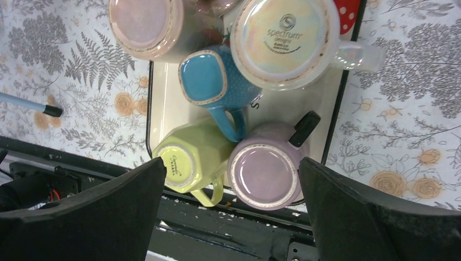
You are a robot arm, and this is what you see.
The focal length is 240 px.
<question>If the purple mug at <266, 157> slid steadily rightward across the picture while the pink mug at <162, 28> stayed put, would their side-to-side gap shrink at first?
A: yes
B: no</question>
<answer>B</answer>
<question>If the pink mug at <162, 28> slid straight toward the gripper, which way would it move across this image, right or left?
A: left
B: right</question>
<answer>B</answer>
